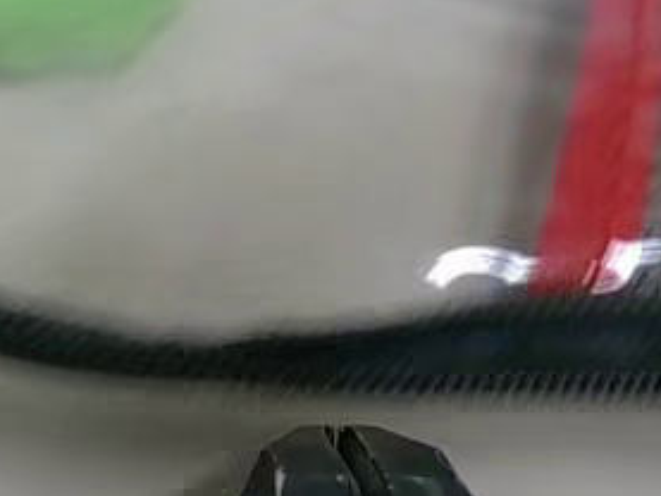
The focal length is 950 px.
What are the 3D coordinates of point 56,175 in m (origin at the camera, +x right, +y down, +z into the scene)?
(-0.034, -0.009, 0.117)

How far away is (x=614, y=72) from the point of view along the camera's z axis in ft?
0.43

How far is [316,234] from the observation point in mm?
114

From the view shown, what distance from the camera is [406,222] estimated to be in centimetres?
11.7

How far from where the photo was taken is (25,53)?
0.420 feet

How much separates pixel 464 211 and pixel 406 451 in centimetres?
4.4

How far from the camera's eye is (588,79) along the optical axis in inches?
5.21

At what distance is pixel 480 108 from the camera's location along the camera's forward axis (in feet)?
0.42

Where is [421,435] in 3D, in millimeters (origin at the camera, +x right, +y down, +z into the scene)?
(9, 19, 97)

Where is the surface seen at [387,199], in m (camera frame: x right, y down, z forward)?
(0.007, -0.006, 0.119)

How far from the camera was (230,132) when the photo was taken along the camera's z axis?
0.13m

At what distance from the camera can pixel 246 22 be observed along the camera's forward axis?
0.14 m

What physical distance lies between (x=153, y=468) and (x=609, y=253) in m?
0.06

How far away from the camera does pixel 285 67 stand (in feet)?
0.45
